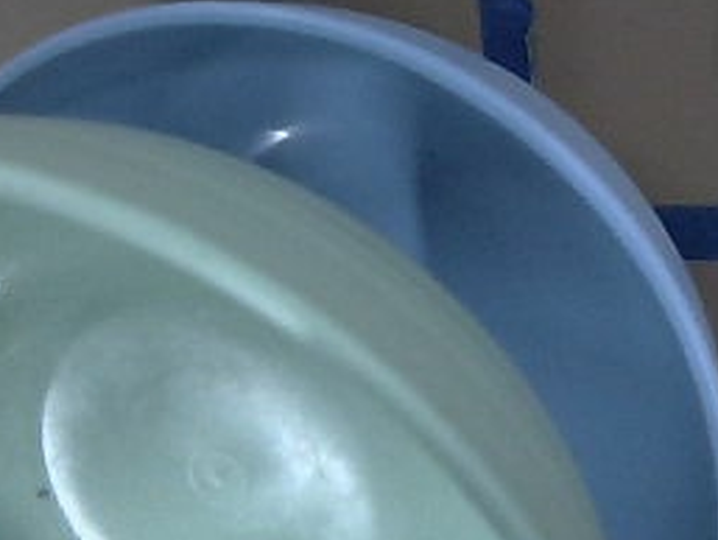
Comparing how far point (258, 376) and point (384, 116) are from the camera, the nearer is point (258, 376).
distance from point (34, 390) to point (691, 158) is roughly 109 mm
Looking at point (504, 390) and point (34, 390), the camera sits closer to point (504, 390).
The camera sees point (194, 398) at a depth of 186 mm.
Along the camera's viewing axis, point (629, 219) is 210 mm out.
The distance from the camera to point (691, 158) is 213 mm.
